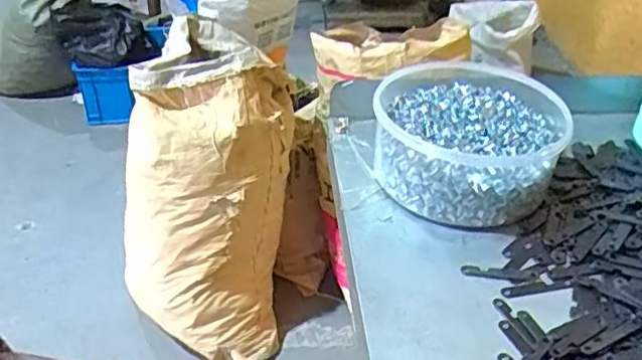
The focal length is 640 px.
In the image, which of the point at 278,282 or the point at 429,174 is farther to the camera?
the point at 278,282

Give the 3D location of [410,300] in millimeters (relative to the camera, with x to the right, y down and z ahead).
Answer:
(59, 80, 425)

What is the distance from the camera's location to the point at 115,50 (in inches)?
84.84

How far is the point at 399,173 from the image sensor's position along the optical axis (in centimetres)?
48.9

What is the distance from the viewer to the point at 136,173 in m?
1.228

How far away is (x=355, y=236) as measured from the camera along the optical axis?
1.567ft

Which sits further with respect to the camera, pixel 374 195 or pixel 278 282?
pixel 278 282

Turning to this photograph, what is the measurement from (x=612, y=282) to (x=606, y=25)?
2.182 metres

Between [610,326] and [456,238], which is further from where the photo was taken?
[456,238]

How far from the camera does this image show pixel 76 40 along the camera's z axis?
2.121m

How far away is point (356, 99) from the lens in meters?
0.606

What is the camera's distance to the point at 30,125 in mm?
2143

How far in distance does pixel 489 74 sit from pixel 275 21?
1116 millimetres

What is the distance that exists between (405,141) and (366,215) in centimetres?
6.5

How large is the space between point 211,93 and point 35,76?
132.5 centimetres

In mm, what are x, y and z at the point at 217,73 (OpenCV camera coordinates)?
(-191, -197, 1188)

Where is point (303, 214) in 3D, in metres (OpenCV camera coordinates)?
(-0.045, 0.088, 1.627)

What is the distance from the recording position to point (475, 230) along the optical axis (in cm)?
48.1

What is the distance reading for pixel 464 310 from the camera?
41.7 cm

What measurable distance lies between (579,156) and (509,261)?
0.548 feet

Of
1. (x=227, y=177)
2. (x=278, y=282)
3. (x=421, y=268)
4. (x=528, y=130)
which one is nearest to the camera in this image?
(x=421, y=268)

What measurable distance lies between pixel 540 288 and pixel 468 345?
0.078 m

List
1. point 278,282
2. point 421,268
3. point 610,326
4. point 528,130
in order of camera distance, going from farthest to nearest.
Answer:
point 278,282 > point 528,130 > point 421,268 > point 610,326
